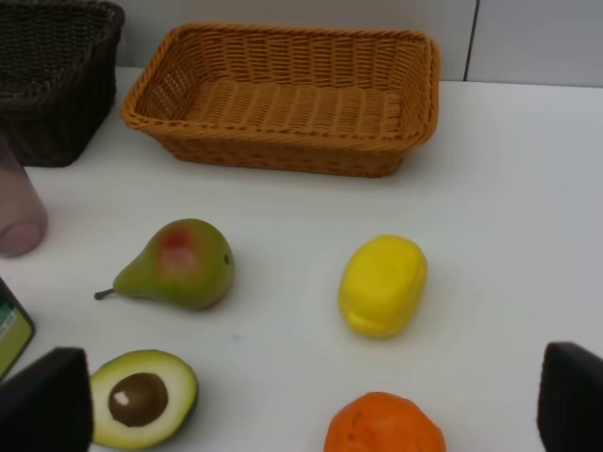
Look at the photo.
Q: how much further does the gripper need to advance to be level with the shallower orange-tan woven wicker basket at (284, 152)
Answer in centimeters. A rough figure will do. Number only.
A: 42
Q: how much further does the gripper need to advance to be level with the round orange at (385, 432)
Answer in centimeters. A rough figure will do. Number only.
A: 17
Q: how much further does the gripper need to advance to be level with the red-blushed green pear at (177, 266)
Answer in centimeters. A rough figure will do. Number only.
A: 28
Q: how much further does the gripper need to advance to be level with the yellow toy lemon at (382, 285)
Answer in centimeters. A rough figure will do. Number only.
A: 26
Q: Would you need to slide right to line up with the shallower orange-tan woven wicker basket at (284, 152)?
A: No.
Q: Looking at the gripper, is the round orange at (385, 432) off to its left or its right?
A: right
